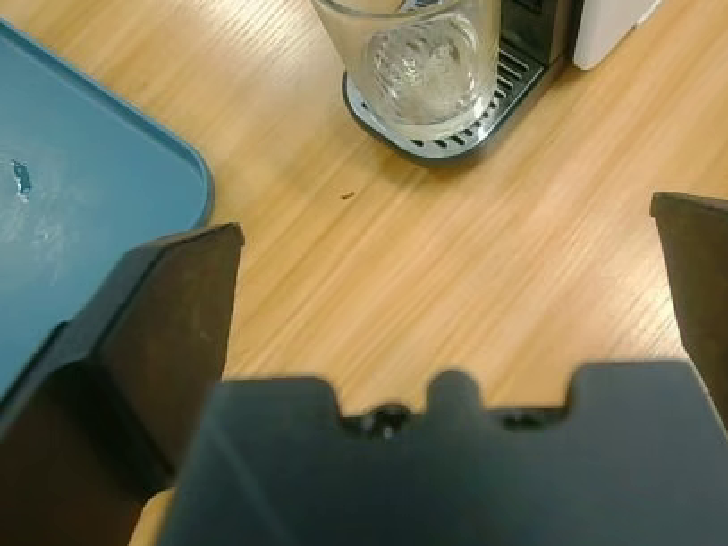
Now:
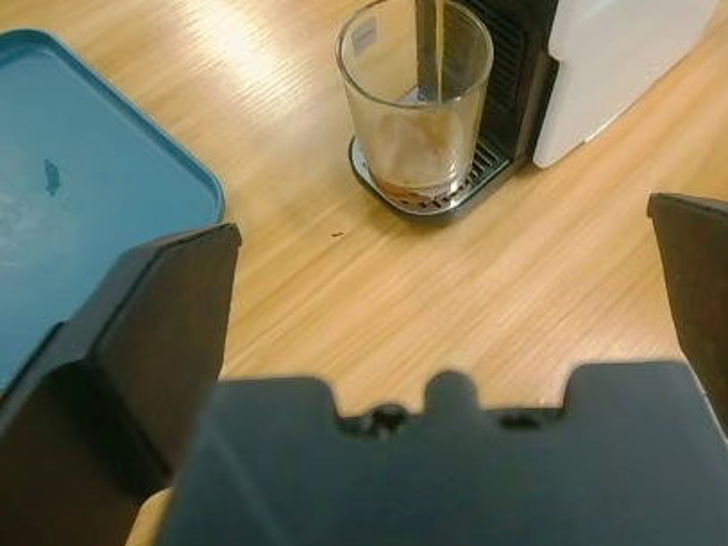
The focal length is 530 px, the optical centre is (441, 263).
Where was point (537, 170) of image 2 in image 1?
[580, 74]
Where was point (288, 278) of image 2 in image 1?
[301, 255]
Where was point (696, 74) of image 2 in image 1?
out of view
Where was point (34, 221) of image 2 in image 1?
[13, 231]
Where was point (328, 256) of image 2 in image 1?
[342, 223]
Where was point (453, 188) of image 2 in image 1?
[476, 116]
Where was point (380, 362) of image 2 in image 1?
[421, 341]
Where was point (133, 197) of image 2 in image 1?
[112, 187]
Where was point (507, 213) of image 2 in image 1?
[549, 136]
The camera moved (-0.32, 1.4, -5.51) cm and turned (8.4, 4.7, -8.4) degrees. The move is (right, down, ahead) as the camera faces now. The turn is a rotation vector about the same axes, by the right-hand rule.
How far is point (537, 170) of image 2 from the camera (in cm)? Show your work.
Match in image 1: (580, 74)
Lens distortion: small
Without the rotation = (580, 74) rotated by (-8.4, -4.7, 8.4) degrees = (549, 178)
Disparity in x = 549 - 537 = 12 px
Pixels from centre = 549 - 441 = 108 px
Depth = (focal length * move right - pixels from centre * move ahead) / disparity = (530 * (-0.32) - 108 * (-5.51)) / 12 = (-169.6 - (-595.08)) / 12 = 425.48 / 12 = 35.5 cm
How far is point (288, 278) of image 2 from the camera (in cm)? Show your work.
Match in image 1: (301, 255)
Lens distortion: small
Without the rotation = (301, 255) rotated by (-8.4, -4.7, 8.4) degrees = (249, 309)
Disparity in x = 249 - 288 = -39 px
Pixels from centre = 249 - 441 = -192 px
Depth = (focal length * move right - pixels from centre * move ahead) / disparity = (530 * (-0.32) - (-192) * (-5.51)) / (-39) = (-169.6 - 1057.92) / (-39) = -1227.52 / (-39) = 31.5 cm
